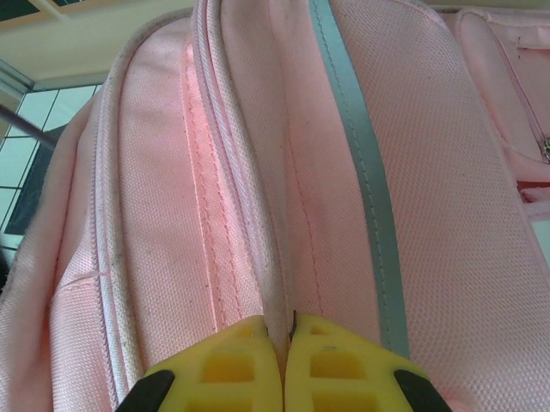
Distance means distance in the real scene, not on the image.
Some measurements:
point-to-point distance the spot at 176,181–the spot at 59,88: 66 cm.
depth reading for the spot at 45,45: 58 cm.
camera depth of the spot at 176,181: 12 cm.
lens-to-spot at 240,359 distance: 7 cm.
depth to the spot at 298,138: 13 cm.
farther item, the spot at 59,88 vs the spot at 157,382: The spot at 59,88.
camera depth of the spot at 132,257: 11 cm.
